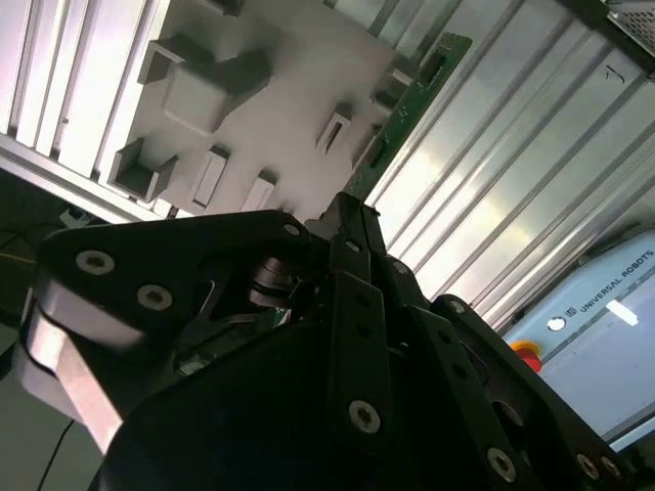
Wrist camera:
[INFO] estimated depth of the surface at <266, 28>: 31.1 cm.
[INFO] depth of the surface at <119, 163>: 33.1 cm.
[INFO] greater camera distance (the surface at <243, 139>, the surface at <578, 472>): The surface at <243, 139>.
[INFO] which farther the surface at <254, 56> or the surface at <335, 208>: The surface at <254, 56>.
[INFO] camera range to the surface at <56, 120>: 36.3 cm.
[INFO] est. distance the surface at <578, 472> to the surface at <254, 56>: 32.6 cm.
